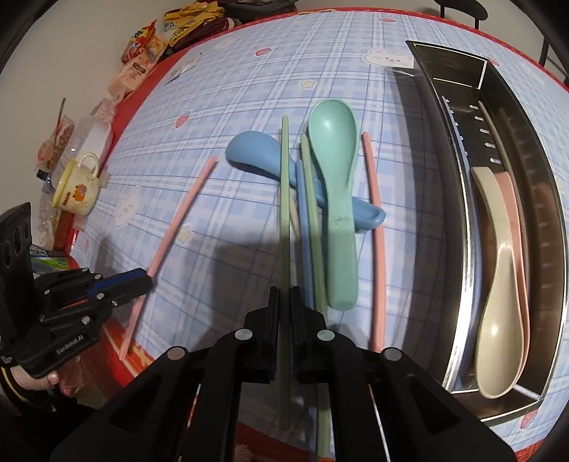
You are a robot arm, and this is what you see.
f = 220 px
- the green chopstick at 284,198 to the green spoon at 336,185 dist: 35 millimeters.
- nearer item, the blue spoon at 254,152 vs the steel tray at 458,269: The steel tray.
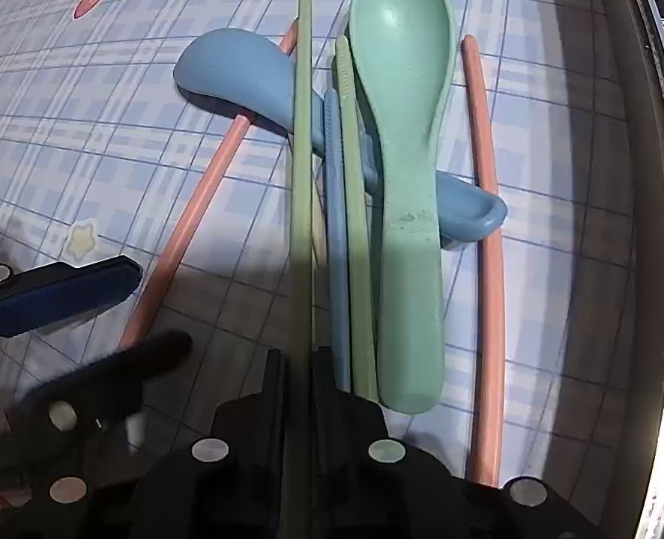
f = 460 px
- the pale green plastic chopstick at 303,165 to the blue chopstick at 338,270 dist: 36 millimeters.
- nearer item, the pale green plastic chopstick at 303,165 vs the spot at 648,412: The spot at 648,412.
